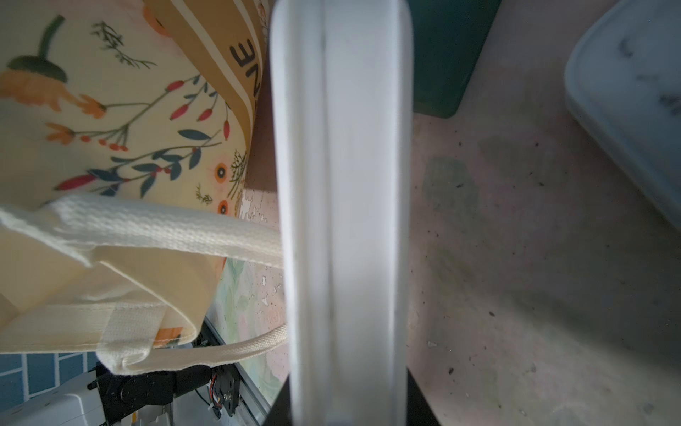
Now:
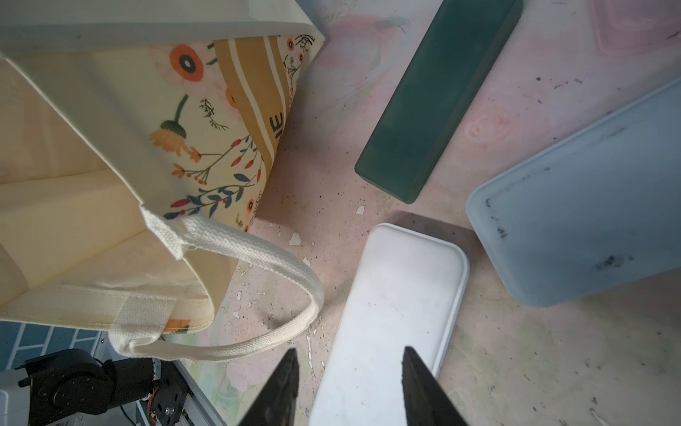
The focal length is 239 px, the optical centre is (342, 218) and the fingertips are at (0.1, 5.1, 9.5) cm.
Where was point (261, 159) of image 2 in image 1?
[226, 106]
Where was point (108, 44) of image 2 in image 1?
out of view
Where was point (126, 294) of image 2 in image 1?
[111, 306]
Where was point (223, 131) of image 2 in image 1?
[145, 69]
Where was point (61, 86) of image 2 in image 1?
out of view
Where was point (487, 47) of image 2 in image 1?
out of view
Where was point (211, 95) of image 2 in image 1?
[114, 17]
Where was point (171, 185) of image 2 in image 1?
[50, 157]
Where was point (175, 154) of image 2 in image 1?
[47, 108]
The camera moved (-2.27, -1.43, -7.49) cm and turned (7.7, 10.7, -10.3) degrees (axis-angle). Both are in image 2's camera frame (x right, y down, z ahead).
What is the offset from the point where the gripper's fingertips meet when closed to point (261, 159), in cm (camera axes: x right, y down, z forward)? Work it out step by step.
Same point in image 1: (226, 106)
Lens distortion: small
Corrected for the turn = (226, 106) rotated by (-7.7, -10.7, 10.3) degrees = (196, 110)
Parallax in x = 196 − 261 = -65 px
Pixels from centre = 196 − 342 = -146 px
Depth = (focal length × move right − pixels from centre × move ahead) ÷ parallax = (239 × (-2.27) − (-146) × (-7.49)) ÷ (-65) = (-542.53 − 1093.54) ÷ (-65) = -1636.07 ÷ (-65) = 25.2 cm
Right of the camera ≈ -8.5 cm
Down from the camera ≈ -5.9 cm
Offset = (right, down, depth) − fingertips = (-8.5, -5.9, 25.2) − (0.1, 5.1, 9.5) = (-8.6, -11.0, 15.7) cm
If I closed now, would that point be between the fingertips? no
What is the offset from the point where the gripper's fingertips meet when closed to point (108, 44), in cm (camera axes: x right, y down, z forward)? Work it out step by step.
Same point in image 1: out of view, so can't triangulate
Depth by eye ≈ 13.4 cm
Right of the camera ≈ -13.2 cm
Down from the camera ≈ -9.1 cm
Offset = (right, down, depth) − fingertips = (-13.2, -9.1, 13.4) − (0.1, 5.1, 9.5) = (-13.3, -14.2, 3.9) cm
If I closed now, would that point be between the fingertips? no
